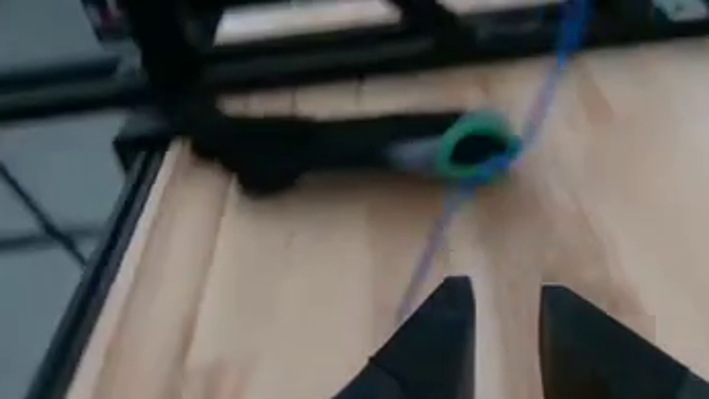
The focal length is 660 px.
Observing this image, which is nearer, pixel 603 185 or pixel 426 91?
pixel 603 185

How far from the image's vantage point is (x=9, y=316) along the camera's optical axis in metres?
1.528

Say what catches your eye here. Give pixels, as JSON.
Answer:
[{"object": "strand", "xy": [581, 9]}]

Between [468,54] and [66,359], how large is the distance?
0.345 metres

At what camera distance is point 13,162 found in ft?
6.734

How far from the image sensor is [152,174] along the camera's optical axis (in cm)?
46.4

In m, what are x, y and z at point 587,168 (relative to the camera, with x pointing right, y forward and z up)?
(0.144, 0.391, 0.019)

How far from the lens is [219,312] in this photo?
0.347 meters

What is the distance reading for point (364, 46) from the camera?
0.547 metres

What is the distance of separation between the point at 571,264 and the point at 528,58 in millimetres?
239

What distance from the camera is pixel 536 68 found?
50.0 centimetres

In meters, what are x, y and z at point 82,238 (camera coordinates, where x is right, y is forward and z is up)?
(-0.648, 1.702, -0.093)

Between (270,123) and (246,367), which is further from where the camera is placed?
(270,123)

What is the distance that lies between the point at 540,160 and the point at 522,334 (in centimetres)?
14.2

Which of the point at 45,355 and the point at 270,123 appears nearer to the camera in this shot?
the point at 45,355

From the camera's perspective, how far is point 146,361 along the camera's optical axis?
329 mm

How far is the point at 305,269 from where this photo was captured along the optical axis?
361 millimetres

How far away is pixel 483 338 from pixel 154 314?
0.169 meters
